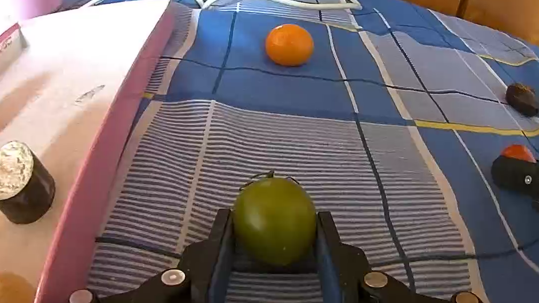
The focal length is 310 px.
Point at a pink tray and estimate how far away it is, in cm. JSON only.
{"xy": [110, 141], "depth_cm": 12.8}
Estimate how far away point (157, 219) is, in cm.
12.4
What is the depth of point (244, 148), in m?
0.17
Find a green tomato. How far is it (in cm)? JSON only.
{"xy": [274, 219], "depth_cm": 10.3}
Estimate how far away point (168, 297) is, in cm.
6.9
